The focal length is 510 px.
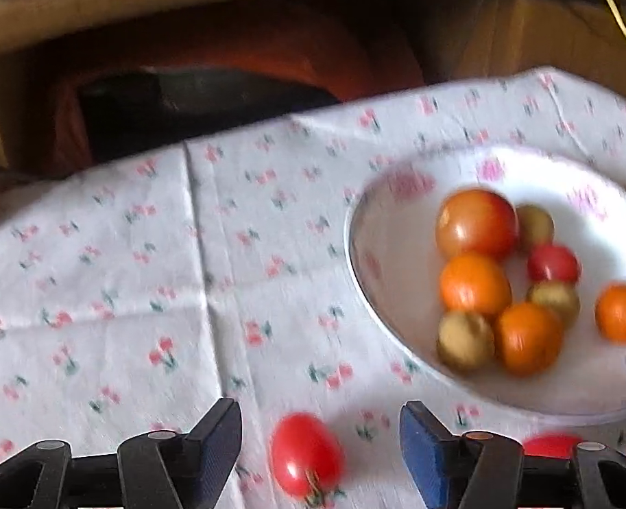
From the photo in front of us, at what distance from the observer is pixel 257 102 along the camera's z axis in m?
0.415

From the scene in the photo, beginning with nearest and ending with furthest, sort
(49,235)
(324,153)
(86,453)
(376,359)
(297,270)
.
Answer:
(86,453)
(376,359)
(297,270)
(49,235)
(324,153)

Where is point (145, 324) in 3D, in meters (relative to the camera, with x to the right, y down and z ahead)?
(-0.082, 0.033, 0.240)

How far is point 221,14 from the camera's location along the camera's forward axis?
403mm

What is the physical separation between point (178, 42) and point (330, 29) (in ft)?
0.422

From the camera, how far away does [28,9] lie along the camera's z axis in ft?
0.766

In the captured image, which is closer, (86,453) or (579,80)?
(86,453)

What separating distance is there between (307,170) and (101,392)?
0.189 m

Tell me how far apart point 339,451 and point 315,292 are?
0.301ft

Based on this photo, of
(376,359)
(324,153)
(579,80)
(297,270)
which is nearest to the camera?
(376,359)

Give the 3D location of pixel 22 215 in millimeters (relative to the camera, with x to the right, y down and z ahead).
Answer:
(-192, -29, 302)

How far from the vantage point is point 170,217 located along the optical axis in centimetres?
29.9

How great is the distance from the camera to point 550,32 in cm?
36.7

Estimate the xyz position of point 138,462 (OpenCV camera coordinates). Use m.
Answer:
(-0.034, 0.040, 0.090)

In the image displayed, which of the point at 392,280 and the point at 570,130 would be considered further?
the point at 570,130

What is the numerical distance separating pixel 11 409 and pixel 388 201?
215 mm

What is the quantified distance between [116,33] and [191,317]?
0.935 feet

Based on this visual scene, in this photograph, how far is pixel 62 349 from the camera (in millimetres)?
227

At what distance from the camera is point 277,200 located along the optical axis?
0.308 m

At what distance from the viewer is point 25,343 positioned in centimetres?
22.7

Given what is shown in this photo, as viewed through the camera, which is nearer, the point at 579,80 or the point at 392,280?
the point at 392,280

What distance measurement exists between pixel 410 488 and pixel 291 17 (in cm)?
37.2

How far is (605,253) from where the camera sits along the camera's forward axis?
26.0 cm
